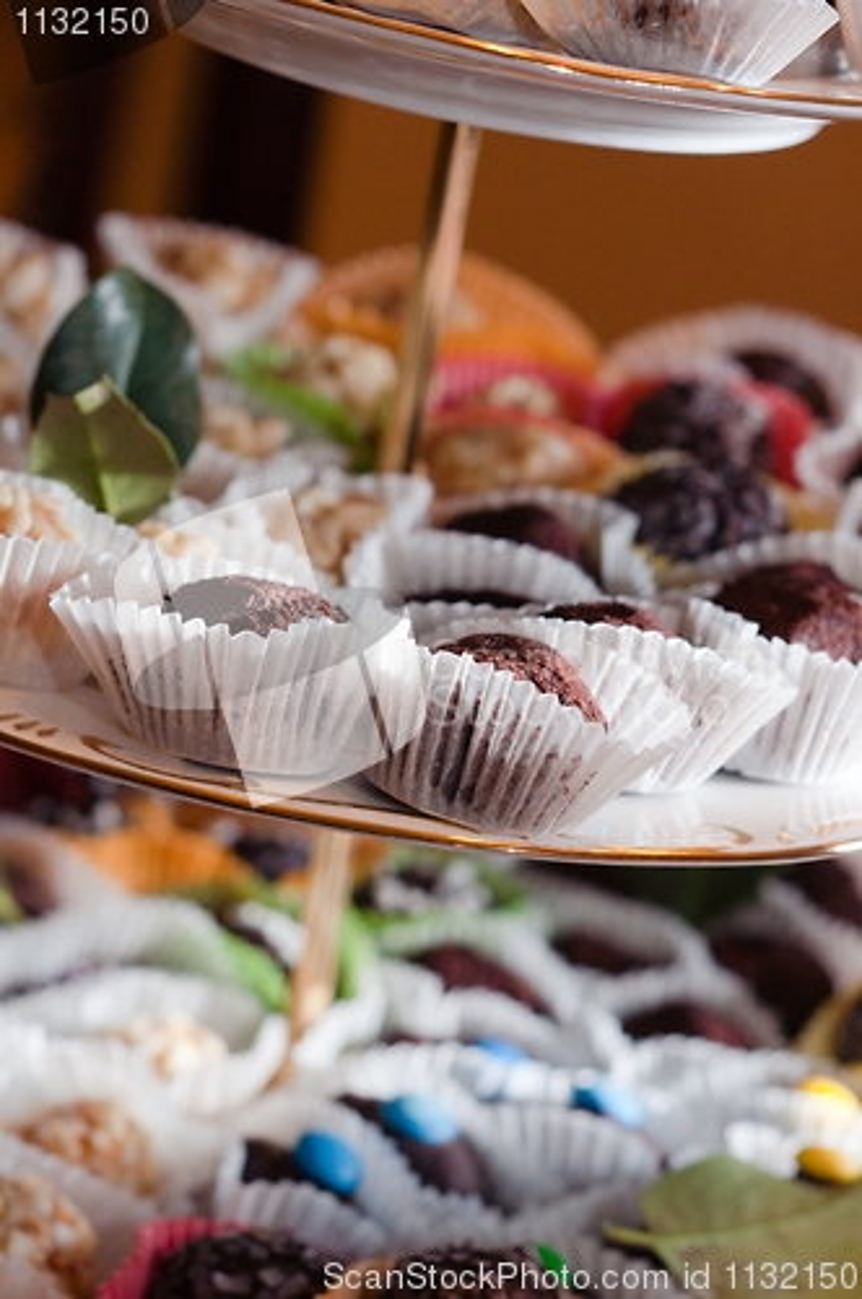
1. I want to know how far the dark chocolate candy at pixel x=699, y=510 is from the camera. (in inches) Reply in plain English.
From the lens, the dark chocolate candy at pixel x=699, y=510 is about 16 in away.
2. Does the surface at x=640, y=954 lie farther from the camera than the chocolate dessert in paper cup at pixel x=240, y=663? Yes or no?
Yes
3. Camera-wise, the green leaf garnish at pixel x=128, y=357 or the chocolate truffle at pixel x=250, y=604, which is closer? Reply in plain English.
Of the green leaf garnish at pixel x=128, y=357 and the chocolate truffle at pixel x=250, y=604, the lower depth value goes to the chocolate truffle.
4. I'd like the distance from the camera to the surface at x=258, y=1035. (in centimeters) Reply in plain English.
In this image, the depth of the surface at x=258, y=1035 is roughly 41 cm.
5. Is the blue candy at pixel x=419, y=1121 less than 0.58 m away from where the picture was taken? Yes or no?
Yes
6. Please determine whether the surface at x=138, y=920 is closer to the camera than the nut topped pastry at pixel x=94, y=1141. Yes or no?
No
